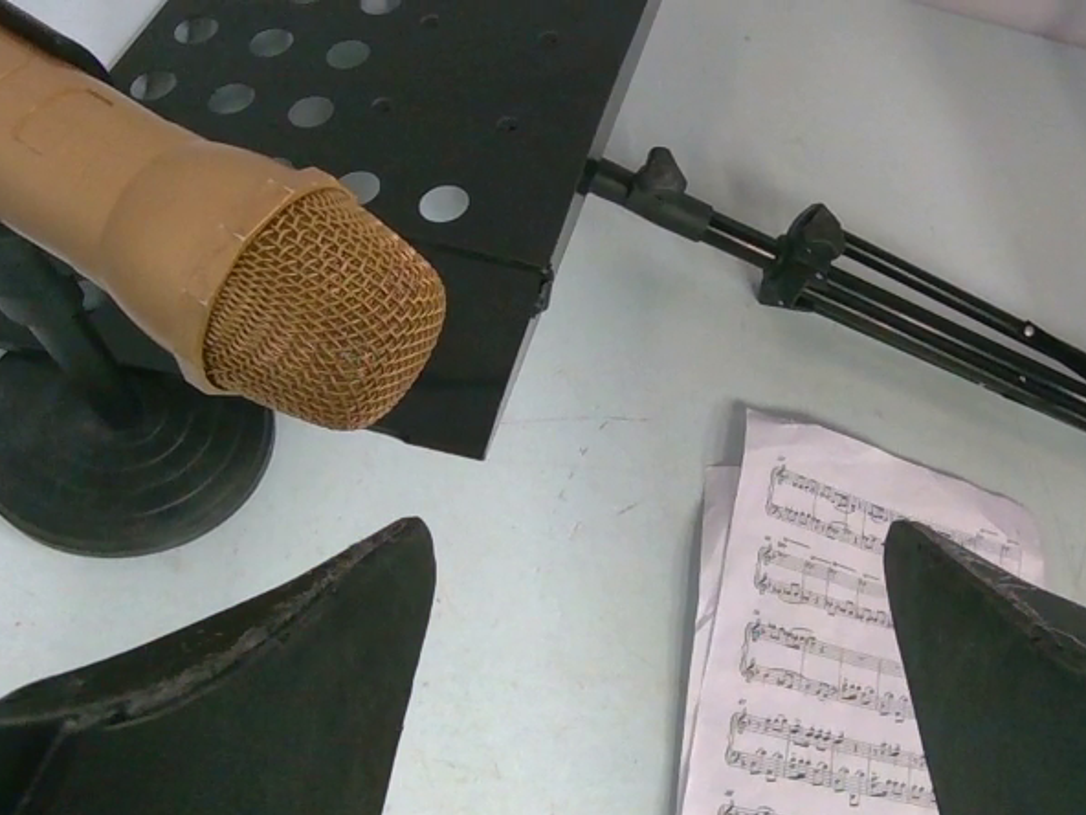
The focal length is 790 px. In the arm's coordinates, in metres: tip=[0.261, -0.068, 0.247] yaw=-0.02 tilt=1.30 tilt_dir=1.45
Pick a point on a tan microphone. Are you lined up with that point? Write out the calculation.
Tan microphone: at (158, 204)
Spot straight below the gripper: (484, 678)
Gap right in the image ≈ -0.094 m
Gap up in the image ≈ 0.052 m
Image right, in the arm's axes = (cos(yaw), sin(yaw)) = (cos(-0.02), sin(-0.02)) = (1.000, -0.020)
Image up, in the arm's axes = (-sin(yaw), cos(yaw)) = (0.020, 1.000)
Move = gap right × image right + gap up × image up = -0.094 × (1.000, -0.020) + 0.052 × (0.020, 1.000) = (-0.093, 0.054) m
Goal = tip + move = (0.261, -0.068) + (-0.093, 0.054) = (0.168, -0.014) m
Distance to move = √((-0.093)² + 0.054²) = 0.108 m
Lined up (within 0.02 m)? 0.108 ≥ 0.02, so no
